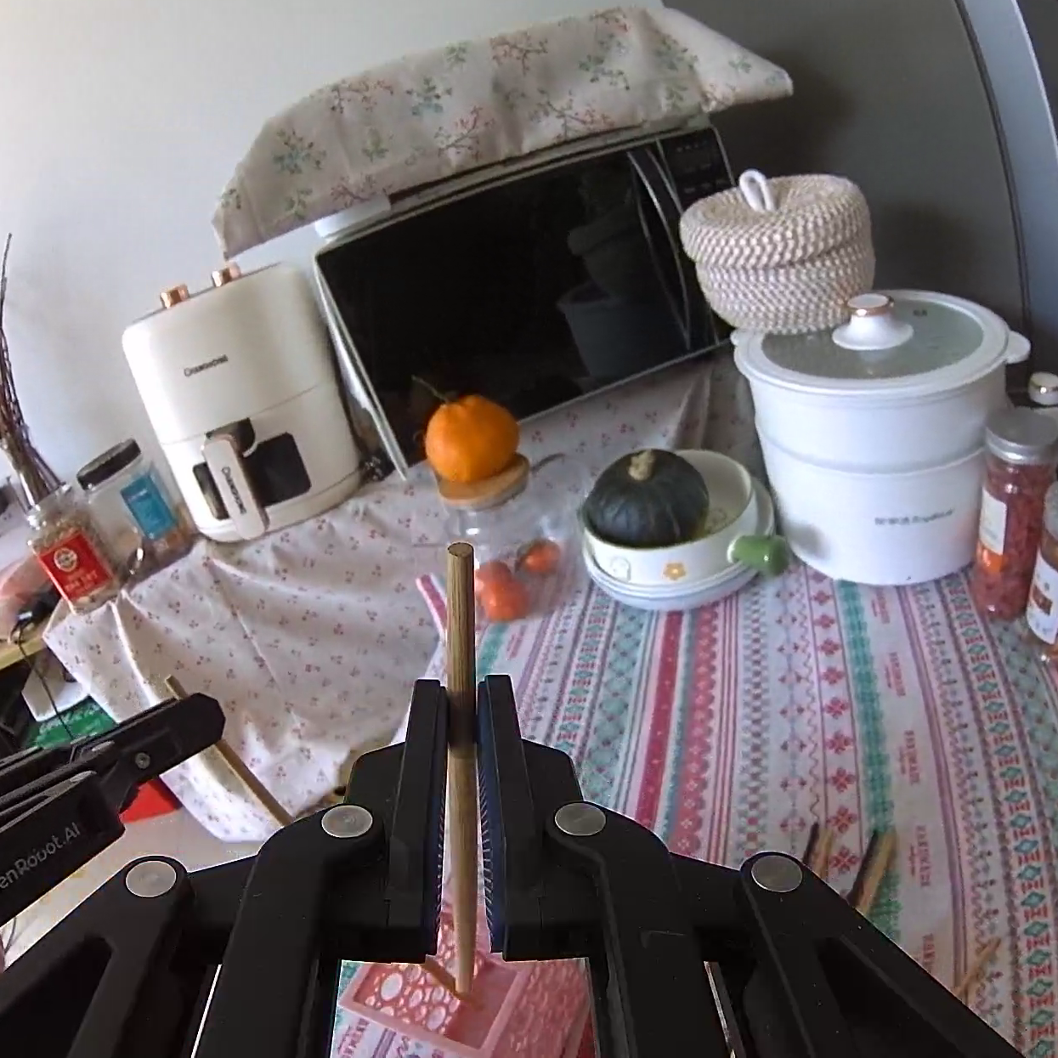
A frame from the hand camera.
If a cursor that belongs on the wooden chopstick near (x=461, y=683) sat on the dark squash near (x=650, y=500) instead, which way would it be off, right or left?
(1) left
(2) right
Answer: 2
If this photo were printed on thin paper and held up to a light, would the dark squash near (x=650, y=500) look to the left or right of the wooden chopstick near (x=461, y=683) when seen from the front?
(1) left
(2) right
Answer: 2
